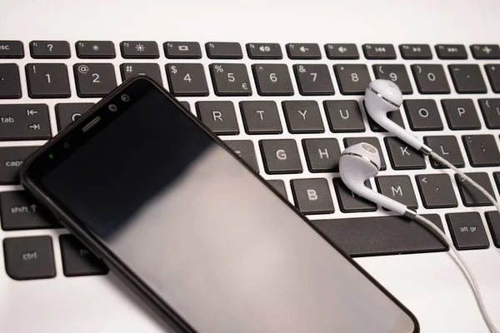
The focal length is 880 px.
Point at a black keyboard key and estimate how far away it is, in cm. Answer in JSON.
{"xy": [382, 236], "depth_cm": 35.9}
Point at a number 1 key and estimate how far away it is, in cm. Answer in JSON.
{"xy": [47, 81], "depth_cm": 34.8}
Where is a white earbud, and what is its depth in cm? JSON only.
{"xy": [386, 104], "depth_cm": 37.4}
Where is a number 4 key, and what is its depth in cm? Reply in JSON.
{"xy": [187, 79], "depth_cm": 36.6}
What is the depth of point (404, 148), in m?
0.379
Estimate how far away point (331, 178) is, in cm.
36.4
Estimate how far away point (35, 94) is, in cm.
34.5
